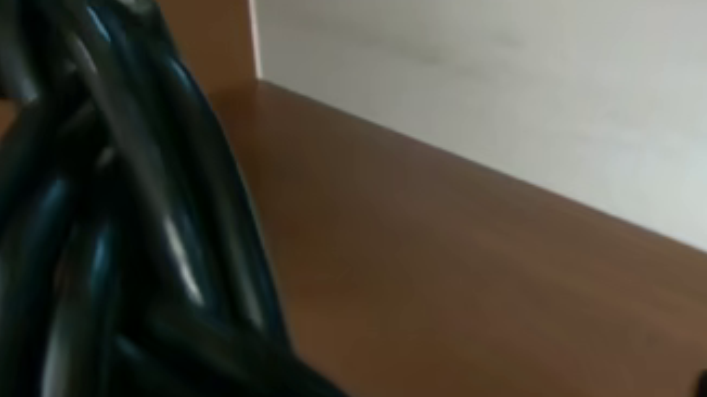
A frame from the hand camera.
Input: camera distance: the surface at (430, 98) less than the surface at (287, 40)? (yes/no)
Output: Yes
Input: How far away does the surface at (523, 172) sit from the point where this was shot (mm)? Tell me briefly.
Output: About 839 mm.
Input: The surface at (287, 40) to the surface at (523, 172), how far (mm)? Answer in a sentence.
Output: I get 465 mm.
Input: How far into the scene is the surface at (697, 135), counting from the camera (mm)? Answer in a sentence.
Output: It's about 651 mm away.
